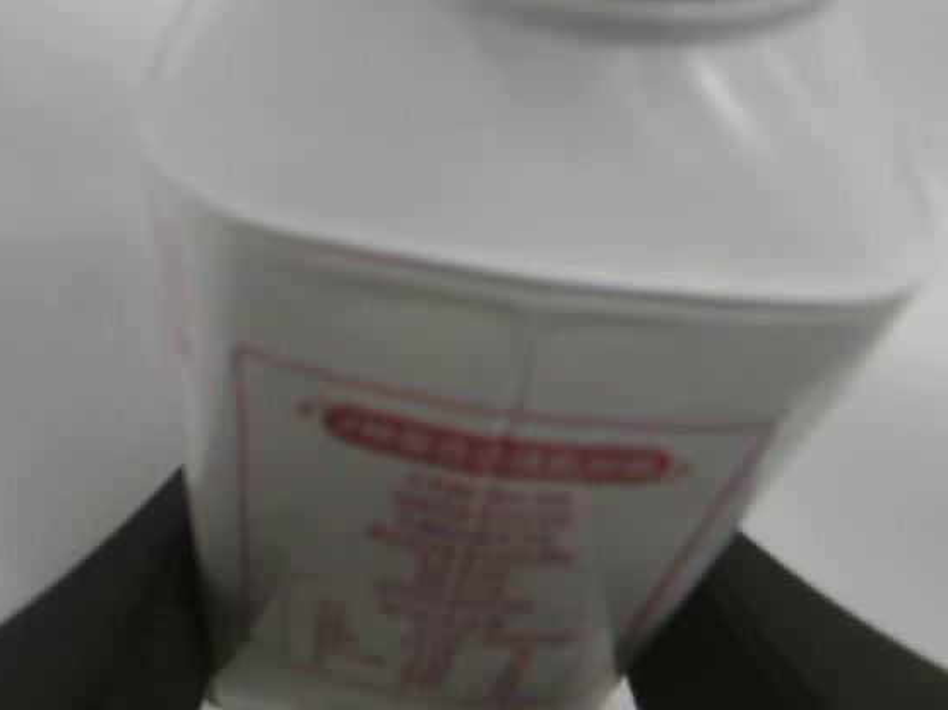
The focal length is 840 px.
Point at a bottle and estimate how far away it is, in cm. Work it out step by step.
Location: (637, 214)
Endpoints: (169, 299), (908, 296)
Size in pixels = √((908 - 169)² + (299 - 296)²) = 739 px
Physical size ≈ 15.5 cm
Depth = focal length · physical size / size in pixels = 840 · 15.5 / 739 = 17.6 cm
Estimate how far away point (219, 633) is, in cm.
10.1
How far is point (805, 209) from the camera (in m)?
0.196
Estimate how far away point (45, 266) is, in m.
0.154
